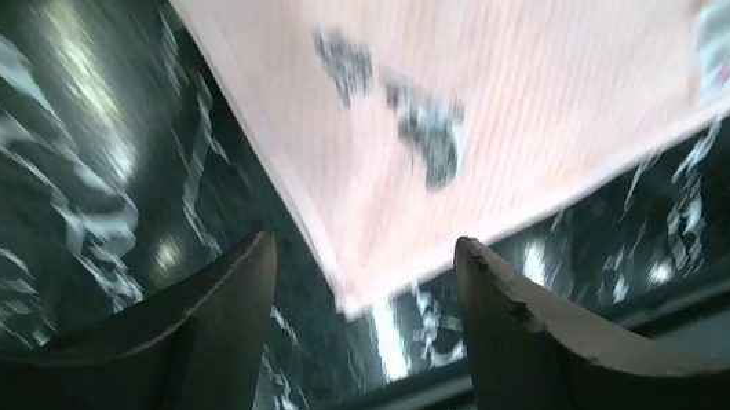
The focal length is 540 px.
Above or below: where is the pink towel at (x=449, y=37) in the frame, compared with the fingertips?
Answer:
above
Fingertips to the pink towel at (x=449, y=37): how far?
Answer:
around 105 millimeters
